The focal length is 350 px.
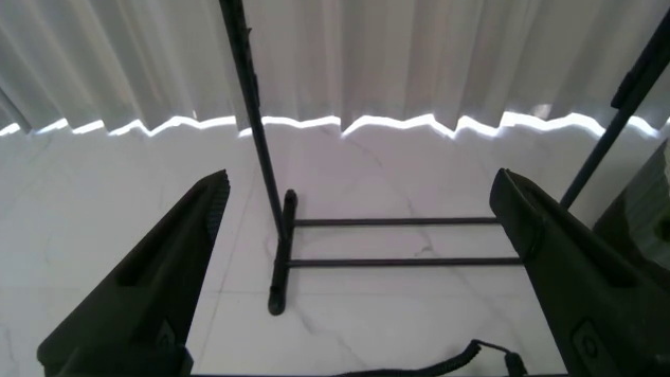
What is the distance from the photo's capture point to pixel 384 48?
1.231 metres

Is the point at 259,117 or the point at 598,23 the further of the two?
the point at 598,23

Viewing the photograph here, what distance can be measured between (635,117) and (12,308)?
7.020ft

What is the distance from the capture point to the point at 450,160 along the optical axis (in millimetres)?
1248

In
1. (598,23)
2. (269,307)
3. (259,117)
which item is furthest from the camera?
(598,23)

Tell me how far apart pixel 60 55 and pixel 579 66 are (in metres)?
1.871

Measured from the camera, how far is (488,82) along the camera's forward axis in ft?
4.131

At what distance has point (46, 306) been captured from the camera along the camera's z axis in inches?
34.39

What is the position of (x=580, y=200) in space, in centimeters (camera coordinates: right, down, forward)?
(78.0, 3.9, 108.2)

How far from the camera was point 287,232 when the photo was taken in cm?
98.7

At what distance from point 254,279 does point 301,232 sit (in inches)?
7.59

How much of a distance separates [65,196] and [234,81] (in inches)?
27.86

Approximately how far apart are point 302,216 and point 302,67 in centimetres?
57.2

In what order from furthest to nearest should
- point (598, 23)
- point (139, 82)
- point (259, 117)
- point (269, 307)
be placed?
1. point (139, 82)
2. point (598, 23)
3. point (269, 307)
4. point (259, 117)

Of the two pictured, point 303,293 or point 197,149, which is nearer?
point 303,293

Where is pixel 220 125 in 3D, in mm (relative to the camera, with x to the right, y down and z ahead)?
(-479, -264, 1436)

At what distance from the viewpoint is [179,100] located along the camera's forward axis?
1395mm

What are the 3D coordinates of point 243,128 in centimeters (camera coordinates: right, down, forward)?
(-36.4, -24.0, 137.5)

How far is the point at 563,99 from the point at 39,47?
6.393 ft

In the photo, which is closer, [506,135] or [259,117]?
[259,117]

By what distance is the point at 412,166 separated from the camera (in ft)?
4.033

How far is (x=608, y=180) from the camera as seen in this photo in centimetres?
114.6

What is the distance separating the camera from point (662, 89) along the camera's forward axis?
124.1 cm
